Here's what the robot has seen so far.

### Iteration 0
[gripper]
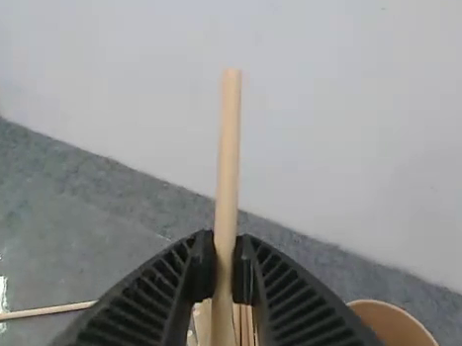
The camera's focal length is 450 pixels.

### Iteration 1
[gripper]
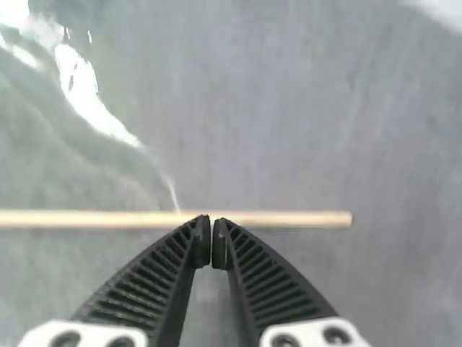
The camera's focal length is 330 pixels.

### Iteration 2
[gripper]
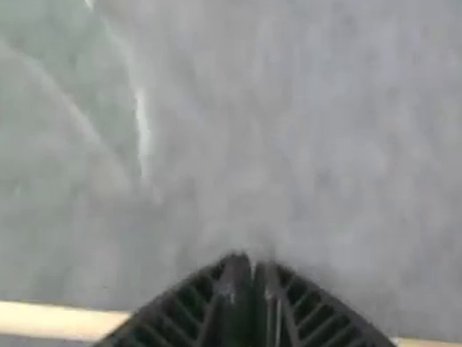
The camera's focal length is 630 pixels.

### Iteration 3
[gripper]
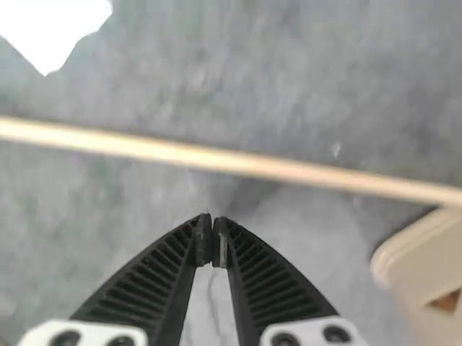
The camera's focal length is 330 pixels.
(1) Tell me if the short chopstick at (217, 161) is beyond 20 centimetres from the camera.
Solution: no
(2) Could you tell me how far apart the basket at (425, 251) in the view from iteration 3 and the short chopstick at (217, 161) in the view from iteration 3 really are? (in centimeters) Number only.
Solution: 8.5
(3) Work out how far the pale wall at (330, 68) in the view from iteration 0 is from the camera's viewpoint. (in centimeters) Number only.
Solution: 42.6
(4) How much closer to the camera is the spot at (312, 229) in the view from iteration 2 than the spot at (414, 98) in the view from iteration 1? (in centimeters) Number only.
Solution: 4.8
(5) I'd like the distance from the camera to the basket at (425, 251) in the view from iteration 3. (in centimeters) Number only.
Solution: 12.3
